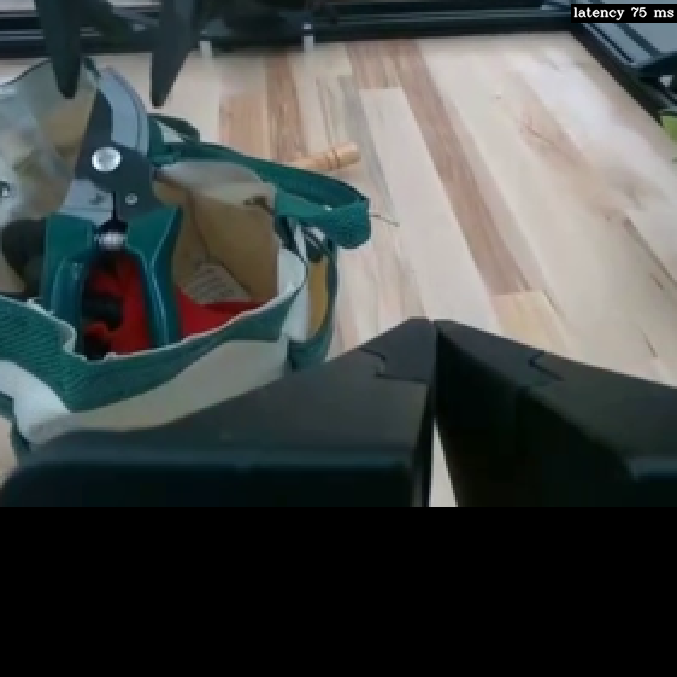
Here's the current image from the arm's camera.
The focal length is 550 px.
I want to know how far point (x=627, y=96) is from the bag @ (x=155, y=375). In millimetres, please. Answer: 531
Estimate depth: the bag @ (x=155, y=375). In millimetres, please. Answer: 158
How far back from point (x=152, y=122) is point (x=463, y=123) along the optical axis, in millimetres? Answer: 230
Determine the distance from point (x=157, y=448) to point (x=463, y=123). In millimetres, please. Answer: 485
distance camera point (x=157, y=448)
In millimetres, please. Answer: 39
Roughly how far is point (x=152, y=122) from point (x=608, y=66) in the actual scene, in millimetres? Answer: 496
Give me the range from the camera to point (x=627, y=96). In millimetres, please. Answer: 520
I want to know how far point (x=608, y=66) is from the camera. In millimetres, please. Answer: 555
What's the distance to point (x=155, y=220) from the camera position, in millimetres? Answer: 231
